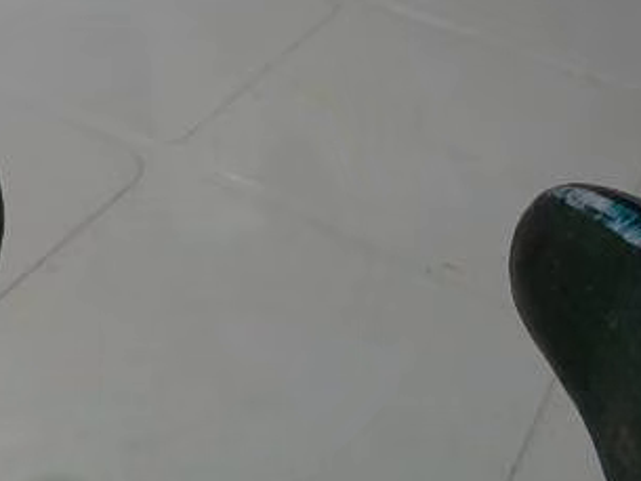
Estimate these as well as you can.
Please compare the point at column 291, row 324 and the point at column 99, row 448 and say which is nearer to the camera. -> The point at column 99, row 448
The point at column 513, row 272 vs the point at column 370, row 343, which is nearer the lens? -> The point at column 513, row 272
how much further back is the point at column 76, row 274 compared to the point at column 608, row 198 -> Approximately 8.7 centimeters
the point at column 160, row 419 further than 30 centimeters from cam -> No
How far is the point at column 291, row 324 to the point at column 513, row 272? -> Approximately 8.1 centimeters
